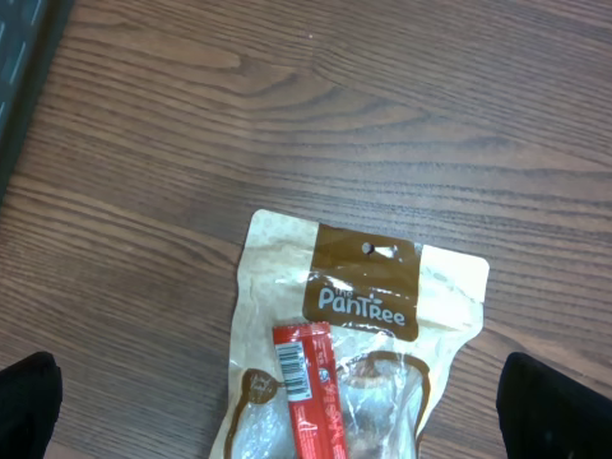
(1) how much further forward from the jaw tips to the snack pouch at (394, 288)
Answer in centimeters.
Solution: About 14.5 cm along the axis.
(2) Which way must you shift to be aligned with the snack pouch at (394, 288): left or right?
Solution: right
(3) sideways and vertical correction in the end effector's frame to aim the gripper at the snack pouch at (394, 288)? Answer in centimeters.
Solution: Go 7.6 cm right and 7.4 cm down.
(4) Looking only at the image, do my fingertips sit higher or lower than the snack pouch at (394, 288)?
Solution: The fingertips are lower in the image.
